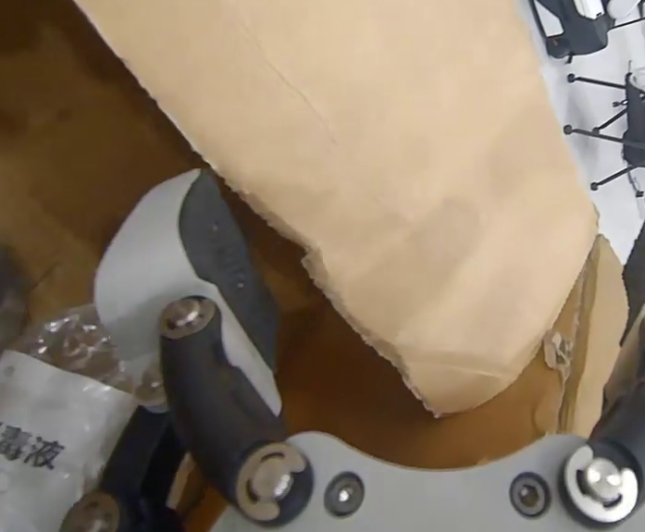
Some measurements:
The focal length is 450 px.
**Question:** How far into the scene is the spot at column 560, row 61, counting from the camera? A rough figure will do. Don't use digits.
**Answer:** Two hundred thirty-four centimetres.

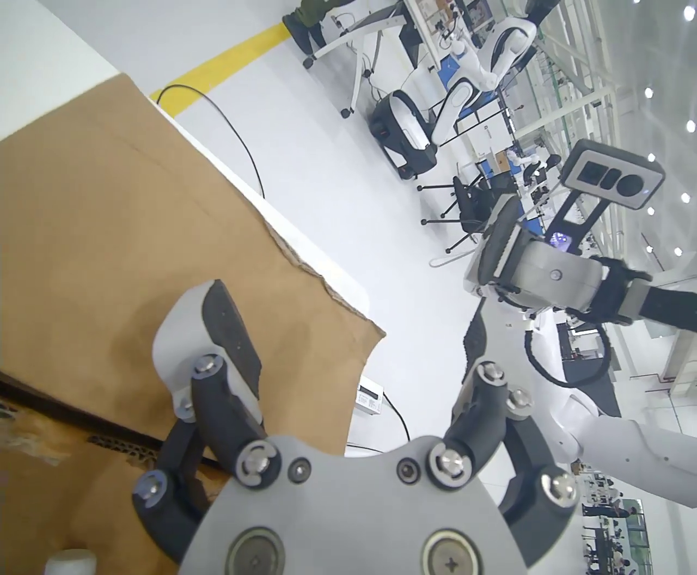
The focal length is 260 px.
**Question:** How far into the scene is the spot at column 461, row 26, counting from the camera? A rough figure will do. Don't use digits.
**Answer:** One hundred forty-seven centimetres.

